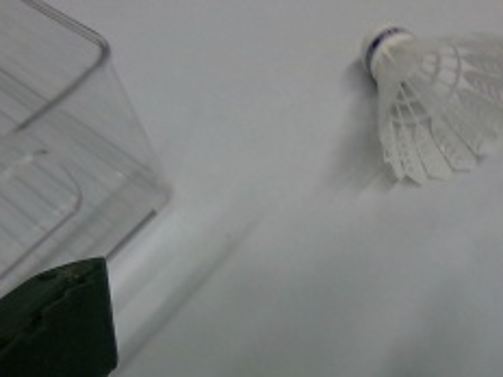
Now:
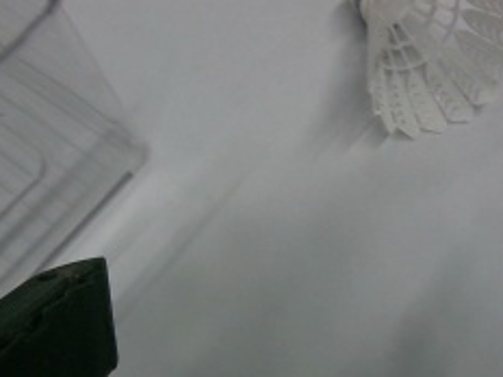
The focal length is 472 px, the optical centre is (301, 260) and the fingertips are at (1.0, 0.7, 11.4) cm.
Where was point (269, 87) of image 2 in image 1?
[286, 136]
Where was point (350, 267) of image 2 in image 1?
[359, 302]
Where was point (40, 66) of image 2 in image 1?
[79, 114]
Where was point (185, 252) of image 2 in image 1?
[203, 286]
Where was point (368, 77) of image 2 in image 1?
[379, 128]
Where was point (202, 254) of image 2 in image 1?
[219, 288]
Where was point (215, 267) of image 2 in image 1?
[231, 300]
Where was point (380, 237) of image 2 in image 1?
[389, 274]
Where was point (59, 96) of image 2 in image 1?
[96, 140]
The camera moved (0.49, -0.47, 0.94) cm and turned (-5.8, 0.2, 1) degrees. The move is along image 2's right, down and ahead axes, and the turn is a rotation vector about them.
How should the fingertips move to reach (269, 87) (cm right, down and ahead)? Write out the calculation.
In image 1: (286, 136)
Lens distortion: small
Without the rotation = (286, 136) rotated by (5.8, -0.2, -1) degrees = (281, 84)
Shift in x = 281 − 269 = 12 px
Pixels from centre = 281 − 301 = -20 px
Depth = (focal length × move right − pixels from centre × move ahead) ÷ shift = (472 × 0.49 − (-20) × 0.94) ÷ 12 = (231.28 − (-18.8)) ÷ 12 = 250.08 ÷ 12 = 20.8 cm
Right of the camera = (x − centre x) × depth ÷ focal length = (269 − 301) × 20.8 ÷ 472 = -1.4 cm
Down from the camera = (y − centre y) × depth ÷ focal length = (87 − 260) × 20.8 ÷ 472 = -7.6 cm
From the fingertips = (right, down, depth) − fingertips = (-1.4, -7.6, 20.8) − (1.0, 0.7, 11.4) = (-2.4, -8.3, 9.4) cm
Between the fingers? no
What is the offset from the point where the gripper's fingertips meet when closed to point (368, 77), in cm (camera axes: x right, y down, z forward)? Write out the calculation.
In image 1: (379, 128)
Lens distortion: small
Without the rotation = (379, 128) rotated by (5.8, -0.2, -1) degrees = (377, 73)
Shift in x = 377 − 368 = 9 px, too small to triangulate
Depth ≈ 18.3 cm
Right of the camera = (x − centre x) × depth ÷ focal length = (368 − 301) × 18.3 ÷ 472 = 2.6 cm
Down from the camera = (y − centre y) × depth ÷ focal length = (77 − 260) × 18.3 ÷ 472 = -7.1 cm
From the fingertips = (right, down, depth) − fingertips = (2.6, -7.1, 18.3) − (1.0, 0.7, 11.4) = (1.6, -7.8, 6.9) cm
Between the fingers? no
